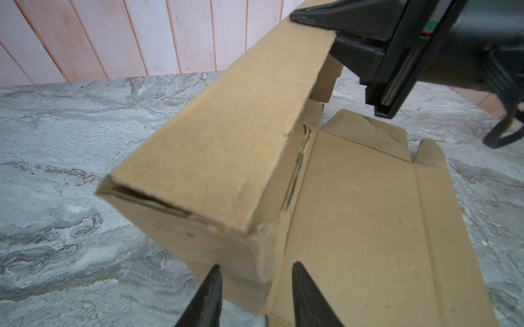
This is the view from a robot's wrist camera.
### Sideways move to line up with the box at (379,240), please. In centimetres, please.
right: 14.7

### gripper pushed 20 cm where it points... still short of the box at (379,240)?
nope

